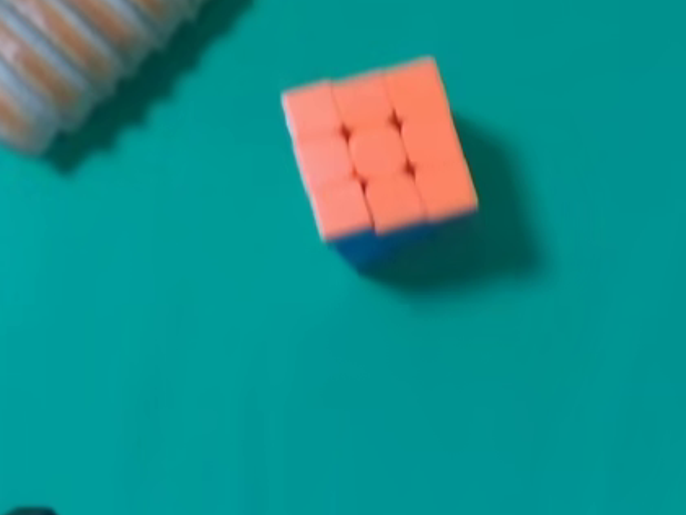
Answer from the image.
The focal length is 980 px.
**Question:** Point column 46, row 263 — depth? Use metres. Number only.
**Answer:** 0.402

**Question:** Give the depth of point column 593, row 242 relative to the camera. Use metres. Number only.
**Answer:** 0.385

**Question:** depth of point column 62, row 253
Use metres. Number only.
**Answer:** 0.402

**Question:** Could you work out the distance between point column 541, row 406 and point column 593, row 242? Use metres. Number only.
**Answer:** 0.068

